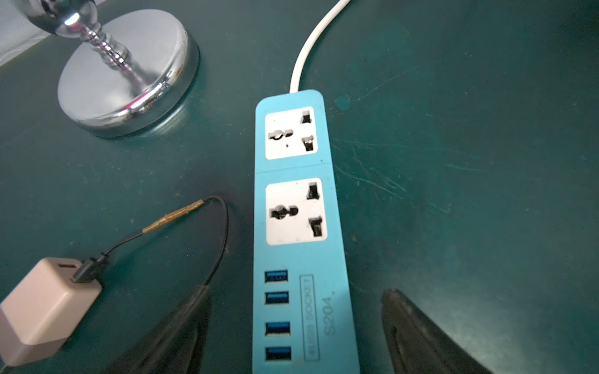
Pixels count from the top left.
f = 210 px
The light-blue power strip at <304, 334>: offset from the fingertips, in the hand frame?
Approximately 0.3 cm to the right, 1.0 cm down and 0.8 cm back.
